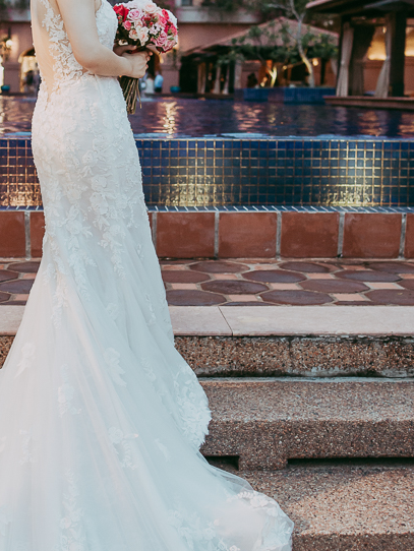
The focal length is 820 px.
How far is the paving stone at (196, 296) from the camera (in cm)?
331.6
